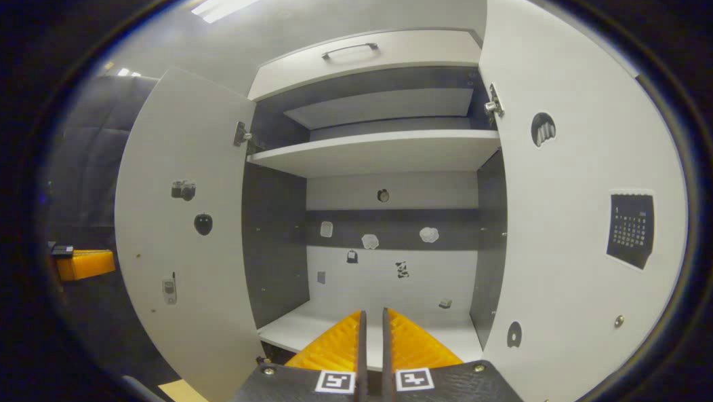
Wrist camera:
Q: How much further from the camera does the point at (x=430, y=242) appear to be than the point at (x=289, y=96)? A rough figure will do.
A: 102 mm.
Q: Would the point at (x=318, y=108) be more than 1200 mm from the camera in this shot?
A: Nope.
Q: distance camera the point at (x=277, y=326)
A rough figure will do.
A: 464 mm.
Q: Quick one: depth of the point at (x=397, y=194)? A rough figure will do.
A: 574 mm.
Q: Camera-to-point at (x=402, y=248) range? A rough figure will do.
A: 555 mm.
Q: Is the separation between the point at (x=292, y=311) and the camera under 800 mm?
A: Yep.
